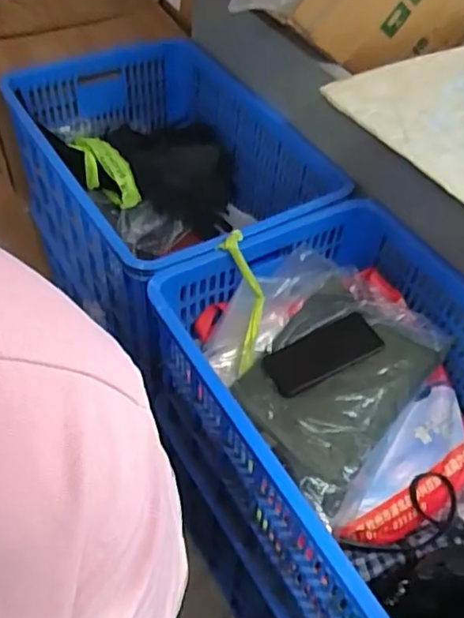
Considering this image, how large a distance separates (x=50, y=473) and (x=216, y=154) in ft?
3.756

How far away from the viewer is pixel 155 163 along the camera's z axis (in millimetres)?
1237

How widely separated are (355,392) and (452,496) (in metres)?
0.204

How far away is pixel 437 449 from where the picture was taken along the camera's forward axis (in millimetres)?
860

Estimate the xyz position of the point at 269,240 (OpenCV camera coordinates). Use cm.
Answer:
(5.8, -10.4, 93.0)

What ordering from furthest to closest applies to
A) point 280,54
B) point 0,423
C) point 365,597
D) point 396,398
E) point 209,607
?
point 209,607 → point 280,54 → point 396,398 → point 365,597 → point 0,423

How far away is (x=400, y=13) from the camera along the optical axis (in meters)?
0.956

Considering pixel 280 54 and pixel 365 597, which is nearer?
pixel 365 597

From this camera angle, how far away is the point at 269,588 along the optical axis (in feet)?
2.814

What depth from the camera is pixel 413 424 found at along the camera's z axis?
2.893 ft

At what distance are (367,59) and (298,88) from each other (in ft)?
0.385

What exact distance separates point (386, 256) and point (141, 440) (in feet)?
2.725

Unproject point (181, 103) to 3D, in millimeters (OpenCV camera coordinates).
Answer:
(-106, -431, 1295)

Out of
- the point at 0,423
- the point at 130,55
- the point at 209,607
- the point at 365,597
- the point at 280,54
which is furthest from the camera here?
the point at 130,55

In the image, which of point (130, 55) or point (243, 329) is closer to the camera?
point (243, 329)

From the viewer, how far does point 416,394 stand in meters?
0.909

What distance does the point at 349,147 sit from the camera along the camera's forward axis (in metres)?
0.954

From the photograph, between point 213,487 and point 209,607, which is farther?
point 209,607

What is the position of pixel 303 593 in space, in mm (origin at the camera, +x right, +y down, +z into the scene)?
(90, 359, 768)

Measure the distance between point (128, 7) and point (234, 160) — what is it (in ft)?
1.326

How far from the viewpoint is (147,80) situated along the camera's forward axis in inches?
50.12

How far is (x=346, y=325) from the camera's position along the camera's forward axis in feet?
2.994

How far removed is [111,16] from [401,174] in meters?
0.772
